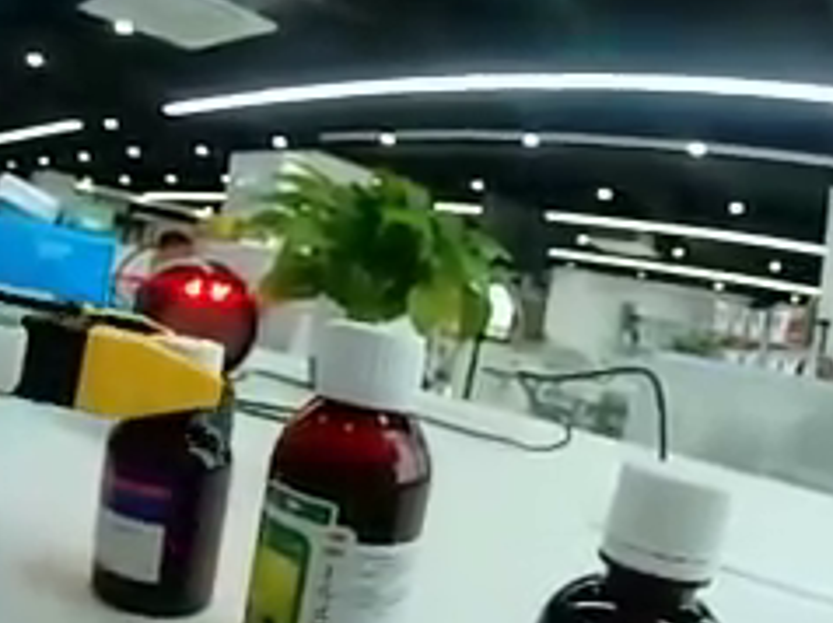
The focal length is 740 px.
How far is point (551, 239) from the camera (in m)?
4.955
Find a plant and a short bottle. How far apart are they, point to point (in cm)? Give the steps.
Plant: at (365, 246), depth ≈ 92.4 cm
Short bottle: at (162, 498), depth ≈ 25.3 cm
Gap in the image plane ≈ 22.7 cm
Depth gap = 92.4 − 25.3 = 67.1 cm
Straight-line distance = √(gap in the image plane² + depth gap²) = √(22.7² + 67.1²) = 70.8 cm
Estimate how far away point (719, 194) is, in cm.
478.6
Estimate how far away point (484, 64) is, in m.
4.139
